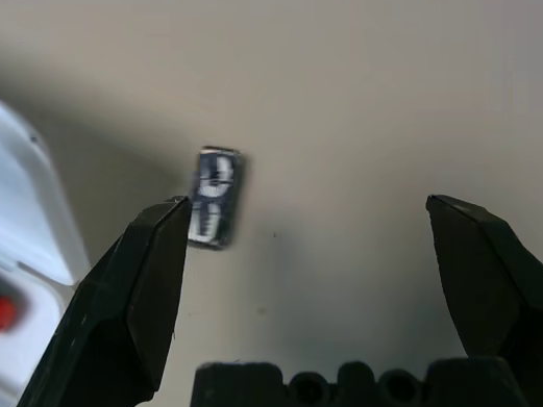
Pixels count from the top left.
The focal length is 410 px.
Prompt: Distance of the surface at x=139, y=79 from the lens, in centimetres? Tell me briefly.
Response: Looks like 19.8 centimeters.

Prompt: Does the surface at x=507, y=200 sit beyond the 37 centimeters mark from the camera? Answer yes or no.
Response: No

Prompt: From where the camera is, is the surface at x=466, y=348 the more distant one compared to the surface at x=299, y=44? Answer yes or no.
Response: No

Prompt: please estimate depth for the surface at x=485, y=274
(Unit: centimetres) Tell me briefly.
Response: Estimated at 8.9 centimeters.

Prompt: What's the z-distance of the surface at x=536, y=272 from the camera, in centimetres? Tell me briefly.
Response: 8.2 centimeters.

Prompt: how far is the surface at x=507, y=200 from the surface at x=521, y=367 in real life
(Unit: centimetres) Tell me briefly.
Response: Roughly 11.9 centimeters in a straight line.

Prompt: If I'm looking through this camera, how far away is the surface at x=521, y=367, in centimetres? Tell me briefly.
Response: Approximately 8.0 centimeters.

